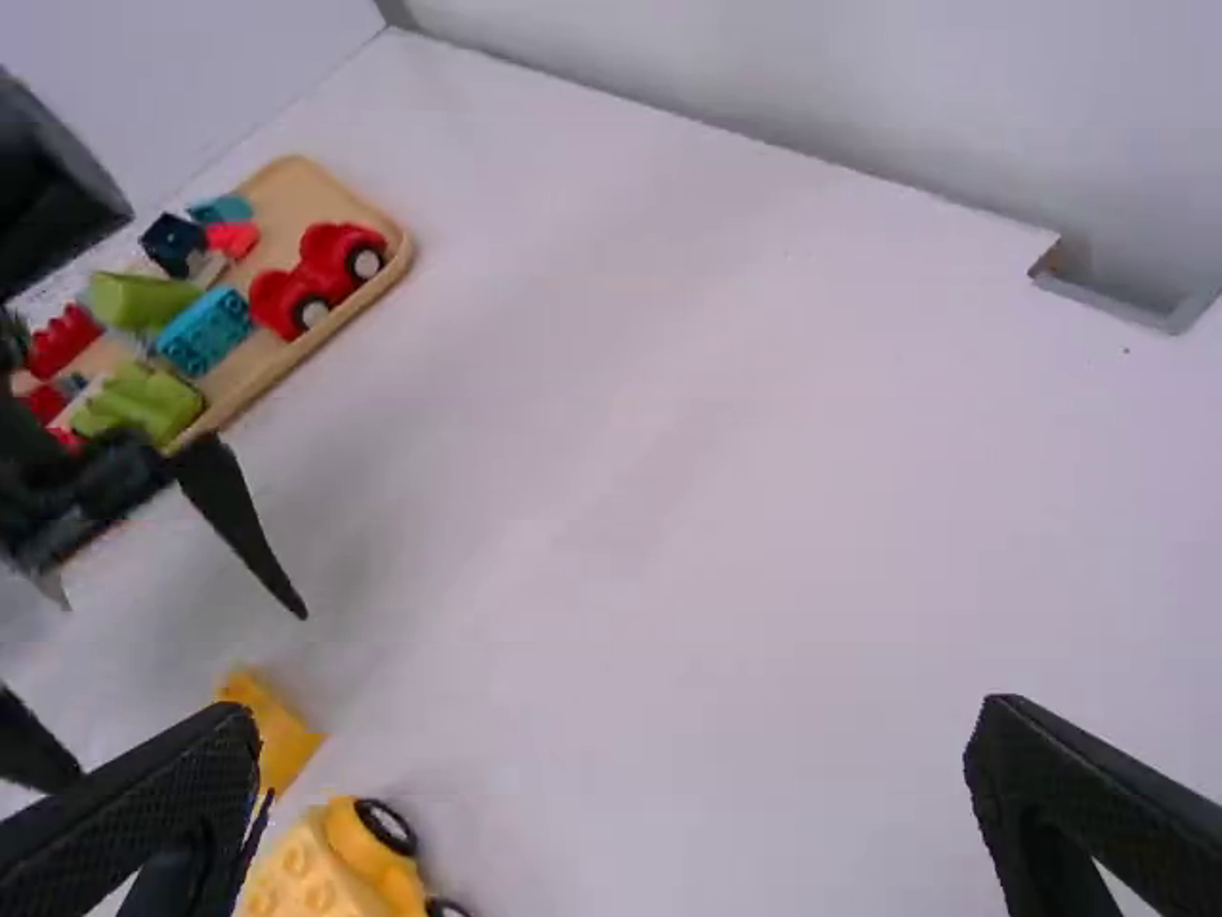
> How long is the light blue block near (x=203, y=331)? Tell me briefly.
About 0.06 metres.
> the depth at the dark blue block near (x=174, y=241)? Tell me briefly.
Depth: 0.54 metres.
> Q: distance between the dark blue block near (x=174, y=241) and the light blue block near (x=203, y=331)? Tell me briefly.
Around 0.10 metres.
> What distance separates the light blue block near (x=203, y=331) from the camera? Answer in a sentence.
I'd estimate 0.50 metres.
